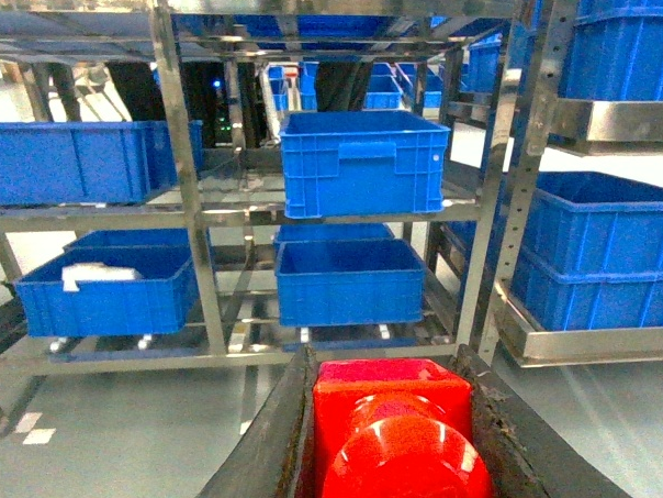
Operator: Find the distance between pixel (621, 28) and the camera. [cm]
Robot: 77.8
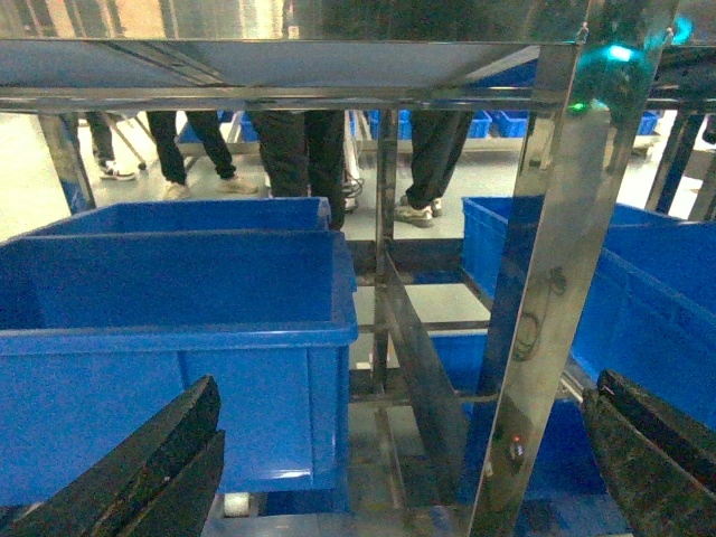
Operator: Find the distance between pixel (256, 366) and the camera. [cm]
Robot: 35.6
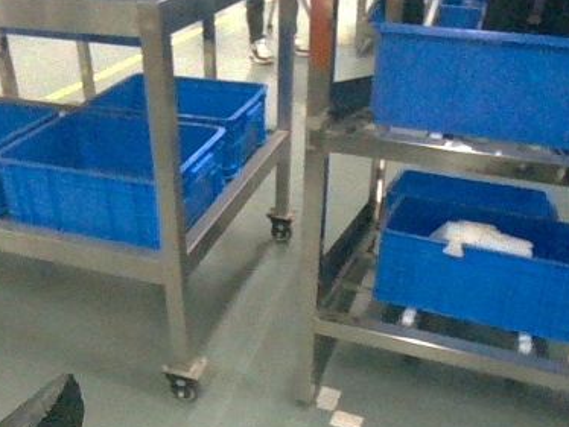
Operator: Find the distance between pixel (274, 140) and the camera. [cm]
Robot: 185.5
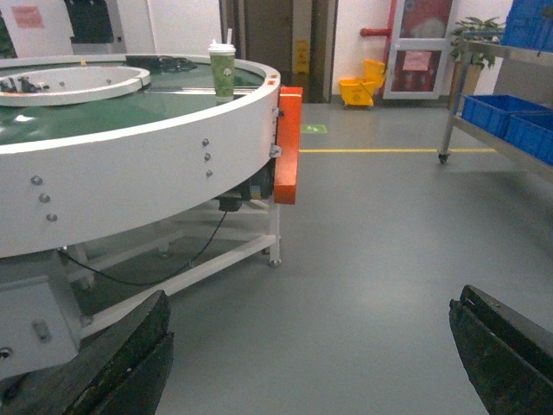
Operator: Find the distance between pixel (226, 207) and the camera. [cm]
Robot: 142.3
